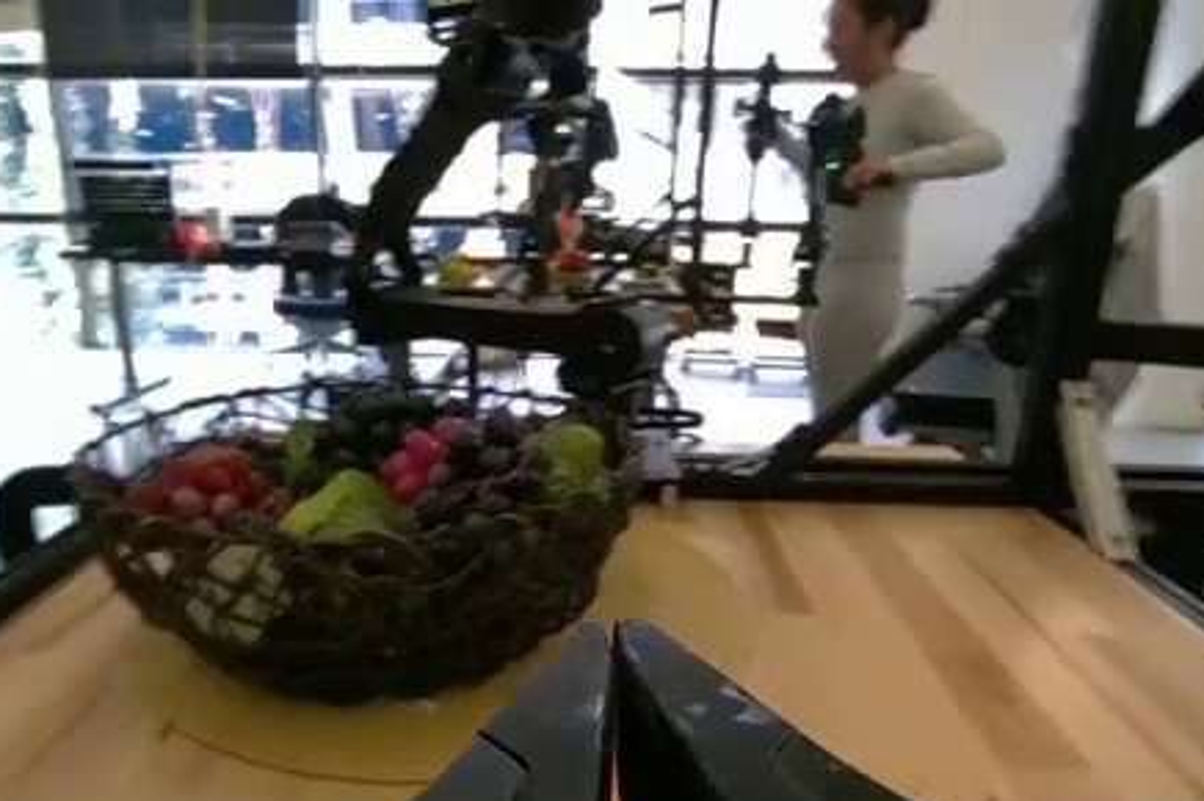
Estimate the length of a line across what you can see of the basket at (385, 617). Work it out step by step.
True span ≈ 24.9 cm
Edge pixels: (89, 531), (605, 555)
Apparent span = √((605 − 89)² + (555 − 531)²) = 517 px
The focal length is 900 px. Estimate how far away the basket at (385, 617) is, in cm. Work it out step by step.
Distance = focal length × true span ÷ apparent span = 900 × 24.9 ÷ 517 = 43.3 cm
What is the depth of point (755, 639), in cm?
52.0
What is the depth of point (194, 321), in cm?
445.7
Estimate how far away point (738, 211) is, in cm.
334.6
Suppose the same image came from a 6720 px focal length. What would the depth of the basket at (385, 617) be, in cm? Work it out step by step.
Distance = focal length × true span ÷ apparent span = 6720 × 24.9 ÷ 517 = 323.7 cm
